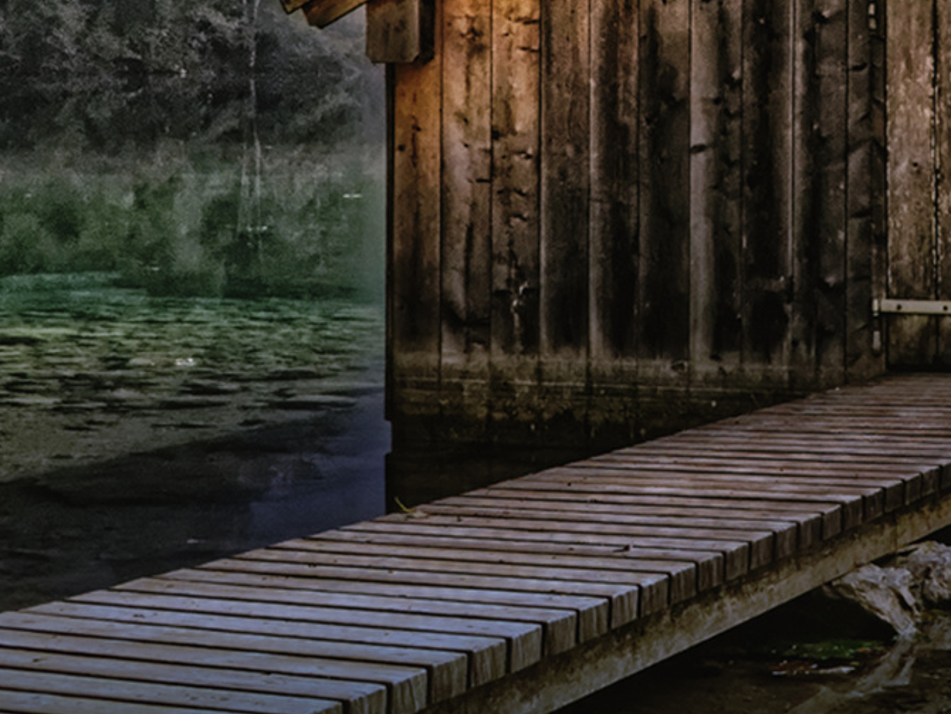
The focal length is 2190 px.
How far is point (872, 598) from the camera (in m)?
7.133
